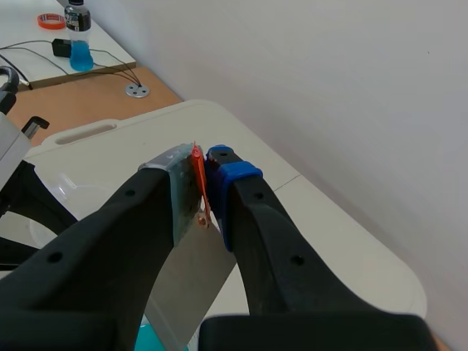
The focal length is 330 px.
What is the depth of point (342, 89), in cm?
63.0
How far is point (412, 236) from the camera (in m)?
0.63
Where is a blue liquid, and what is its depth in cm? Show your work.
Pixel: (82, 62)
Edge pixels: (81, 41), (81, 70)
Size in the image = 70 - 41 = 29 px
Actual size: about 9.2 cm
Depth = focal length * actual size / size in the image = 330 * 9.2 / 29 = 104.7 cm
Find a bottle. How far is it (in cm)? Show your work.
Pixel: (76, 14)
Edge pixels: (69, 33), (90, 31)
Size in the image = sqrt((90 - 69)^2 + (33 - 31)^2) = 21 px
Actual size: about 5.8 cm
Depth = focal length * actual size / size in the image = 330 * 5.8 / 21 = 91.1 cm
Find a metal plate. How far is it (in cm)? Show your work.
Pixel: (137, 91)
Edge pixels: (125, 89), (149, 92)
Size in the image = sqrt((149 - 125)^2 + (92 - 89)^2) = 24 px
Actual size: about 7.4 cm
Depth = focal length * actual size / size in the image = 330 * 7.4 / 24 = 101.8 cm
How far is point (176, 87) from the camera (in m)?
1.05
